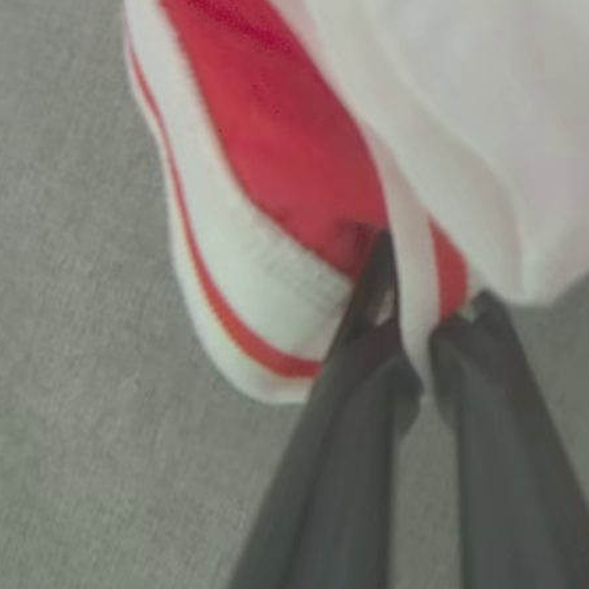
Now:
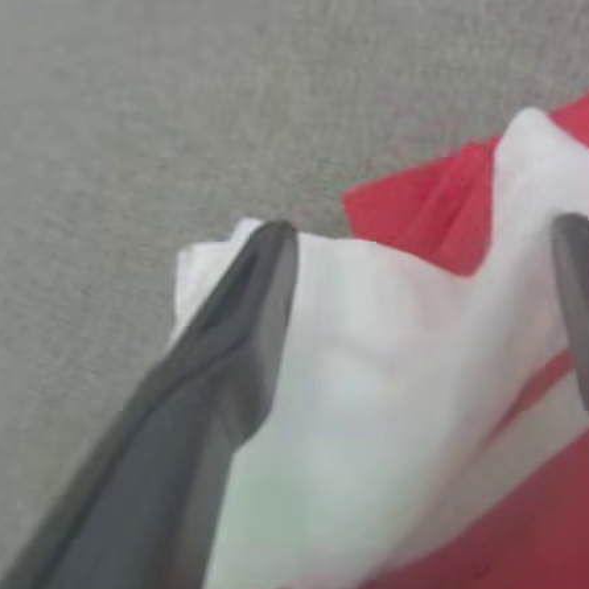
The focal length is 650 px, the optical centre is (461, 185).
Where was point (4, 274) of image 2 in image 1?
out of view
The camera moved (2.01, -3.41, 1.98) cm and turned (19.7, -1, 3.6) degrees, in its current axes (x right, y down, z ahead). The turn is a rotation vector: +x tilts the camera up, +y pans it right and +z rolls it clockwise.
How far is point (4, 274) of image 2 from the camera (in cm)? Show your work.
Match in image 1: out of view, so can't triangulate
Depth ≈ 19.2 cm
